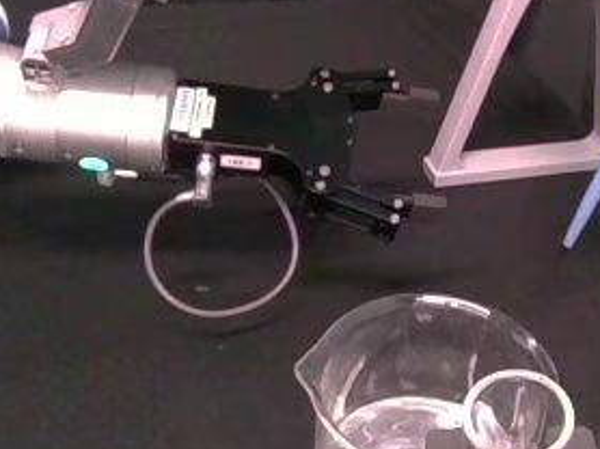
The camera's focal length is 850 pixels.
depth from camera for the spot at pixel 48,156 45.6 cm
how far away is the spot at pixel 424,409 from the camera in this shot 37.3 cm
Camera distance of the spot at pixel 16,173? 61.8 cm
Please tell me the depth of the spot at pixel 91,225 as seen from the camera. 57.7 cm
The spot at pixel 365,262 or the spot at pixel 512,46, farther from camera? the spot at pixel 512,46
Tell me the distance between the camera and the spot at pixel 283,219. 58.6 cm
